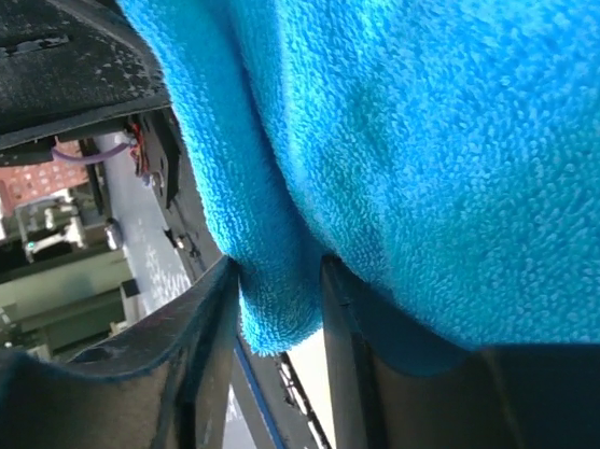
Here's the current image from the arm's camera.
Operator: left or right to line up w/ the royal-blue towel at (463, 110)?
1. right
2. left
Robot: 1. right
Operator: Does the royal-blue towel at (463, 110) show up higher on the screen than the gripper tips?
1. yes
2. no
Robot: 1. yes
